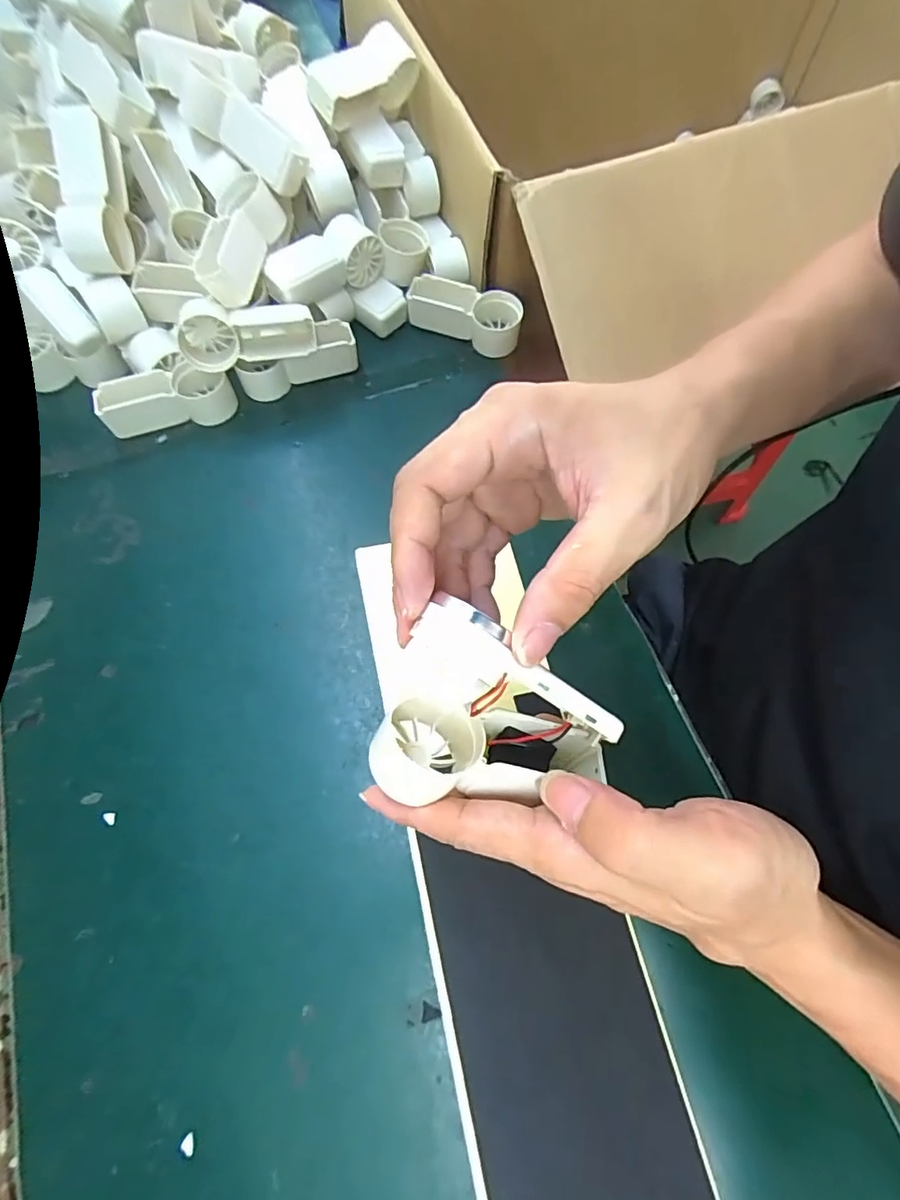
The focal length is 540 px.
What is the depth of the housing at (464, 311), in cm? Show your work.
Endpoints: (405, 299), (521, 324)
Real size ~ 9.5 cm
Size in pixels = sqrt((521 - 405)**2 + (324 - 299)**2) = 119 px
Depth = focal length * real size / size in pixels = 540 * 9.5 / 119 = 43.1 cm
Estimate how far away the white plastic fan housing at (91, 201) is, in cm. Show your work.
Endpoints: (78, 104), (100, 276)
Real size ~ 11.7 cm
Size in pixels = sqrt((100 - 78)**2 + (276 - 104)**2) = 173 px
Depth = focal length * real size / size in pixels = 540 * 11.7 / 173 = 36.5 cm
